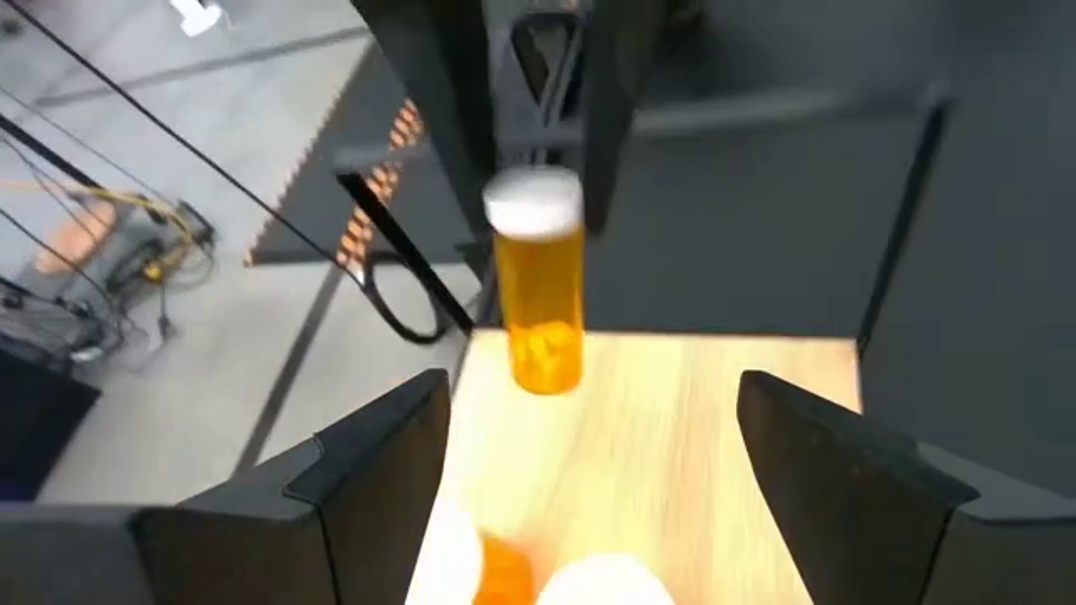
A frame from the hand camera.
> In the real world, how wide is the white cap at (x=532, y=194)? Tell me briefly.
The white cap at (x=532, y=194): about 25 mm.
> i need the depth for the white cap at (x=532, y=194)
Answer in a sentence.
I'd estimate 135 mm.
